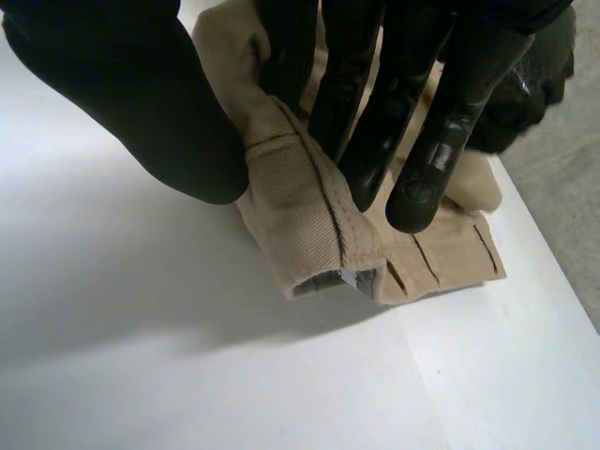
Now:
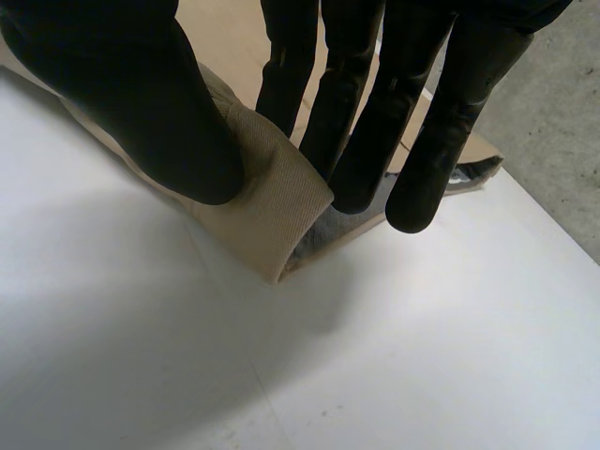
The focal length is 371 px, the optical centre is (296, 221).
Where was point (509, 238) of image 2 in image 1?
[538, 307]
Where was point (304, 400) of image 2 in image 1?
[397, 411]
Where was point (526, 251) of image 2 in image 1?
[548, 319]
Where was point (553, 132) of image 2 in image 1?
[594, 222]
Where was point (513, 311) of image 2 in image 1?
[530, 367]
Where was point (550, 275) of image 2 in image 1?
[561, 341]
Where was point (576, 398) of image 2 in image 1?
[560, 437]
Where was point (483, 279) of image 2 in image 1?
[514, 339]
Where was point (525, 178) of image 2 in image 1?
[559, 251]
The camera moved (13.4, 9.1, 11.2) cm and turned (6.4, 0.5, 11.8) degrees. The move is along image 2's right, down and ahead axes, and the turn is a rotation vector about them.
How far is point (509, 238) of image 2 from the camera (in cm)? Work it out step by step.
Same point in image 1: (538, 307)
Lens distortion: small
Without the rotation = (538, 307) rotated by (-6.4, -0.5, -11.8) degrees = (556, 298)
Disparity in y = 298 - 238 = 60 px
Pixels from centre = 298 - 221 = 77 px
Depth = (focal length × move down - pixels from centre × move ahead) / disparity = (371 × 9.1 - 77 × 11.2) / 60 = (3376.1 - 862.4) / 60 = 2513.7 / 60 = 41.9 cm
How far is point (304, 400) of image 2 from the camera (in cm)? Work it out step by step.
Same point in image 1: (397, 411)
Lens distortion: small
Without the rotation = (397, 411) rotated by (-6.4, -0.5, -11.8) degrees = (443, 439)
Disparity in x = 443 - 304 = 139 px
Pixels from centre = 443 - 296 = 147 px
Depth = (focal length × move right - pixels from centre × move ahead) / disparity = (371 × 13.4 - 147 × 11.2) / 139 = (4971.4 - 1646.4) / 139 = 3325 / 139 = 23.9 cm
